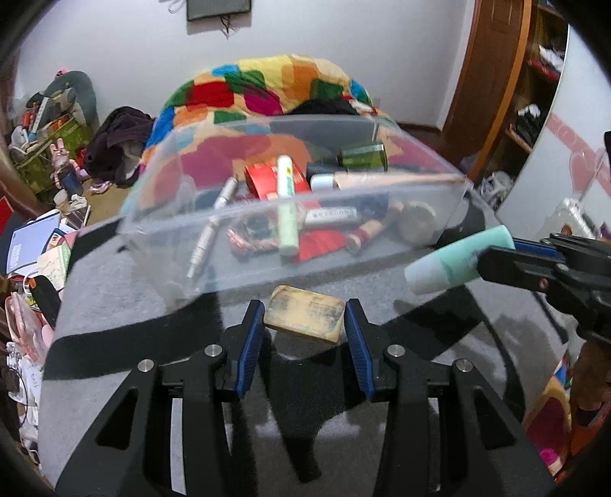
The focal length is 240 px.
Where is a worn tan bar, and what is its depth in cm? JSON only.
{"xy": [306, 317], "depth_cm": 11.3}
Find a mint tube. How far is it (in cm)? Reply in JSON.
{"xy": [455, 263], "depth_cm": 11.0}
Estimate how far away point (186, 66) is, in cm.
104.2
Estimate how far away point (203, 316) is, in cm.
14.6
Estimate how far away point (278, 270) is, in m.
0.165
